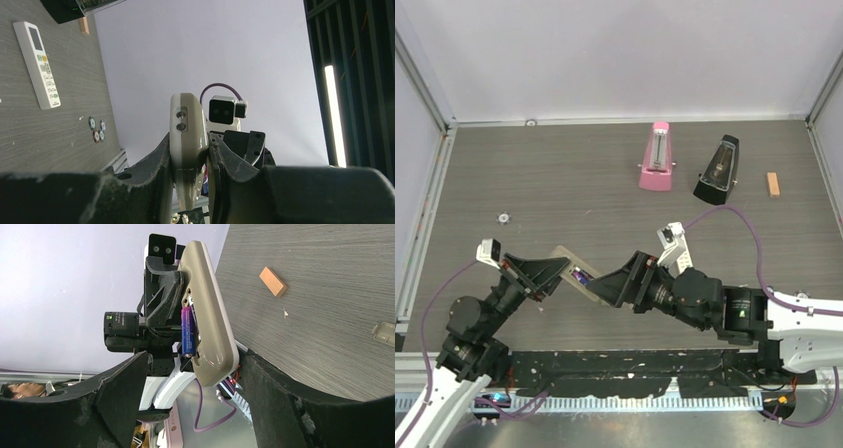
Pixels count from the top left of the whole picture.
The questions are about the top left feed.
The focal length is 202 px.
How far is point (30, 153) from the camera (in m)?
0.317
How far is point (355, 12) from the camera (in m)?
2.039
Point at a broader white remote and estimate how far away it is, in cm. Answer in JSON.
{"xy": [37, 65], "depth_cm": 34.5}
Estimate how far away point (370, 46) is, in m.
2.057
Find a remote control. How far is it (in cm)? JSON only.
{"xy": [187, 125], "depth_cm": 11.1}
